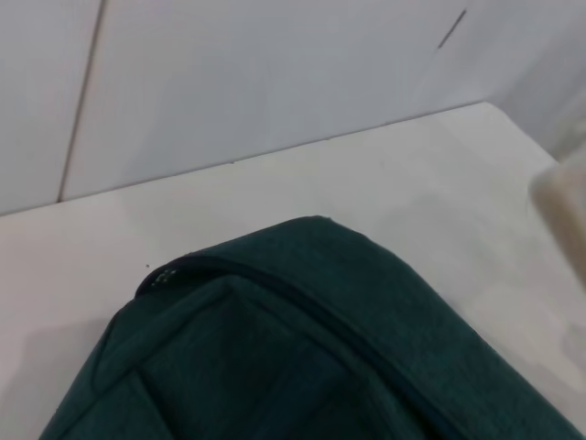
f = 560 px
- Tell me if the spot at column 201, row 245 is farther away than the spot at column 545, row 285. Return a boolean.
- False
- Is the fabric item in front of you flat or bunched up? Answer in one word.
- Bunched
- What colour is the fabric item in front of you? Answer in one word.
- Green
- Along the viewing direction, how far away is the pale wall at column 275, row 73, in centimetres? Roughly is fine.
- Depth: 42 cm.
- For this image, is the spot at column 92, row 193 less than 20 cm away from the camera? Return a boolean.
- False
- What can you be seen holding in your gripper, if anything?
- Nothing visible
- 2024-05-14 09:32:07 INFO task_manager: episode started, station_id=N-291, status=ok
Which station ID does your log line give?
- N-291
